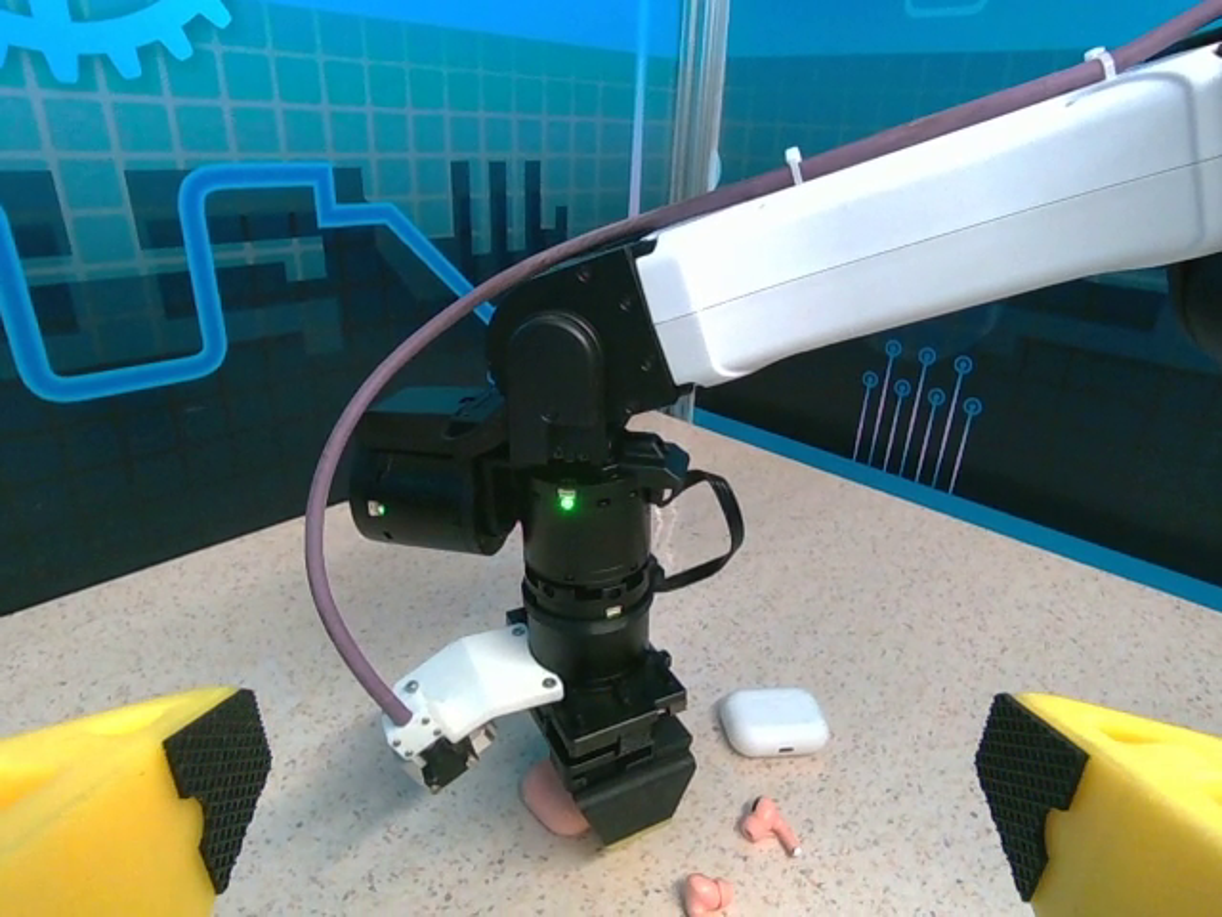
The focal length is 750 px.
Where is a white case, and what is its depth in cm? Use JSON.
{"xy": [774, 719], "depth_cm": 42.7}
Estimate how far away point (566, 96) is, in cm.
73.3
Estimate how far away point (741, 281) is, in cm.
24.5
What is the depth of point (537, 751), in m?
0.425
